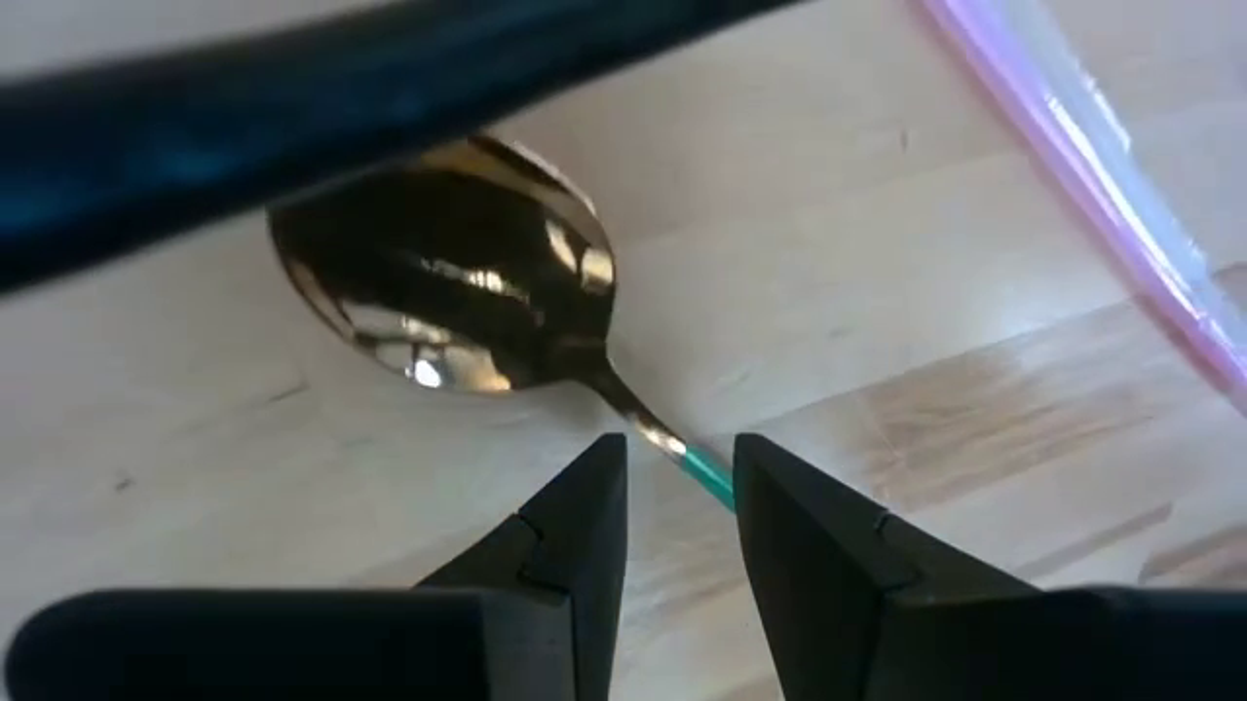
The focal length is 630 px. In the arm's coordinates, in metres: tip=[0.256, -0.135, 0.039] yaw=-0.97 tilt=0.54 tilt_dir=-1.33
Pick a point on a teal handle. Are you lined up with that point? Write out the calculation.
Teal handle: pixel (698, 466)
Spot straight below the gripper: (645, 425)
Gap right in the image ≈ 0.013 m
Gap up in the image ≈ -0.013 m
Image right, in the arm's axes = (cos(yaw), sin(yaw)) = (cos(-0.97), sin(-0.97)) = (0.565, -0.825)
Image up, in the arm's axes = (-sin(yaw), cos(yaw)) = (0.825, 0.565)
Move = gap right × image right + gap up × image up = 0.013 × (0.565, -0.825) + (-0.013) × (0.825, 0.565) = (-0.003, -0.018) m
Target = tip + move = (0.256, -0.135) + (-0.003, -0.018) = (0.253, -0.153) m
Distance to move = √((-0.003)² + (-0.018)²) = 0.018 m
Lined up (within 0.02 m)? 0.018 < 0.02, so yes
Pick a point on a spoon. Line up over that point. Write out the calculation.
Spoon: pixel (449, 259)
Spot straight below the gripper: (645, 425)
Gap right in the image ≈ -0.030 m
Gap up in the image ≈ 0.038 m
Image right, in the arm's axes = (cos(yaw), sin(yaw)) = (cos(-0.97), sin(-0.97)) = (0.565, -0.825)
Image up, in the arm's axes = (-sin(yaw), cos(yaw)) = (0.825, 0.565)
Move = gap right × image right + gap up × image up = -0.030 × (0.565, -0.825) + 0.038 × (0.825, 0.565) = (0.014, 0.046) m
Target = tip + move = (0.256, -0.135) + (0.014, 0.046) = (0.270, -0.089) m
Distance to move = √(0.014² + 0.046²) = 0.048 m
Already lined up (within 0.02 m)? 0.048 ≥ 0.02, so no
